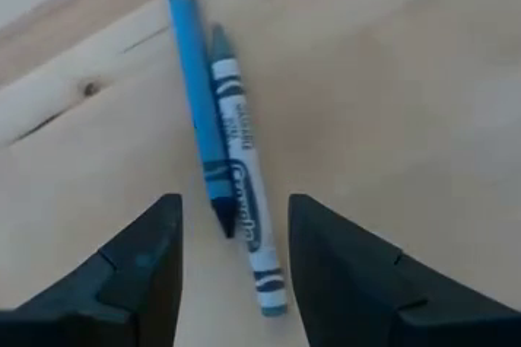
(1) Please find the distance between the blue crayon at pixel [197, 75] and the gripper's fingertips.
A) 5.8 centimetres
B) 10.2 centimetres
Solution: A
(2) From this vantage point, how far off is the grey crayon at pixel [241, 169]?
A) 14.7 centimetres
B) 58.9 centimetres
C) 7.3 centimetres
D) 29.4 centimetres
Solution: A
(3) How big is the sideways gap from the hand to the grey crayon at pixel [241, 169], and which way, in centimetres?
Solution: 0.3 centimetres right.
